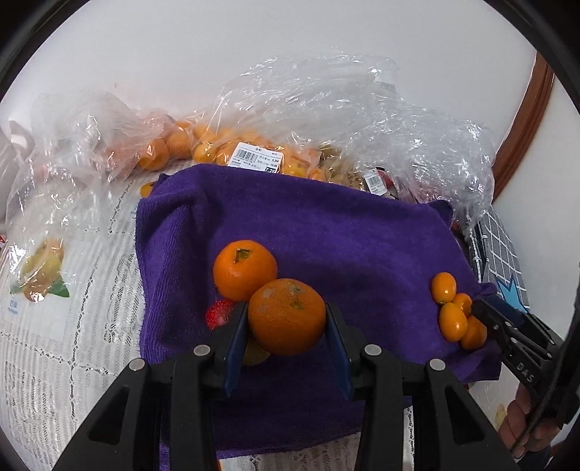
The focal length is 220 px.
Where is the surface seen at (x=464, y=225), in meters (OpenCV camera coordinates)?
(0.307, -0.043, 0.292)

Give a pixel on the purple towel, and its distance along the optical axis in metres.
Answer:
(326,232), 0.226 metres

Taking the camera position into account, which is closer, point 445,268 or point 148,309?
point 148,309

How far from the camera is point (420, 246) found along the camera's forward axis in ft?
0.840

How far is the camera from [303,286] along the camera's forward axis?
114 millimetres

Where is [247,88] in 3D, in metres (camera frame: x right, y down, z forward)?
(-0.050, -0.210, 0.230)

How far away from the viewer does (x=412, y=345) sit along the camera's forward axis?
16.5 centimetres

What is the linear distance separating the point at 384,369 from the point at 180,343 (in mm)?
95

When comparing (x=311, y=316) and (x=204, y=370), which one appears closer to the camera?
(x=204, y=370)

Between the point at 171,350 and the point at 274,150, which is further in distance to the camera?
the point at 274,150

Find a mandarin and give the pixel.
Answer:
(287,316)

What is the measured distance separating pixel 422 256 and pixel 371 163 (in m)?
0.141

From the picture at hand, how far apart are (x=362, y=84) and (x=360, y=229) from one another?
227 millimetres

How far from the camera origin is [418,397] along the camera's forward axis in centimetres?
6.1

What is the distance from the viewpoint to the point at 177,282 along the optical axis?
119 millimetres

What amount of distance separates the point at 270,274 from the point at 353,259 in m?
0.100

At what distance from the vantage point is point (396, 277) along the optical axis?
209 millimetres

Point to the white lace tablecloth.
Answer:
[65,326]

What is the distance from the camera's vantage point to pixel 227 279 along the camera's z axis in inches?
5.15

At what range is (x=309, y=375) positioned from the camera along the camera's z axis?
0.428ft
